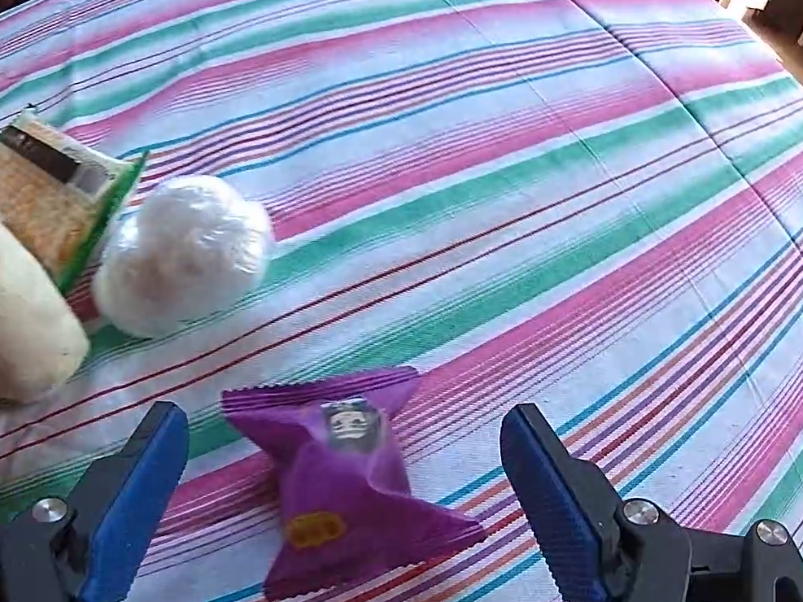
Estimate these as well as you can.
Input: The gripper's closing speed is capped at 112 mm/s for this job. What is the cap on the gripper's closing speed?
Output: 112 mm/s
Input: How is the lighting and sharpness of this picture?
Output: Bright daylight, slightly soft focus
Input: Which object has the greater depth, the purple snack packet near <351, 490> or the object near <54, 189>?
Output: object near <54, 189>
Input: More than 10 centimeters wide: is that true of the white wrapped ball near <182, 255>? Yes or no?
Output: no
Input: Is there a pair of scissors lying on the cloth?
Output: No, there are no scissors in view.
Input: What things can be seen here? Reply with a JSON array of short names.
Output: ["striped cloth", "purple packet", "white plastic-wrapped lump", "orange and green packet", "pale rounded object", "two gripper fingers"]
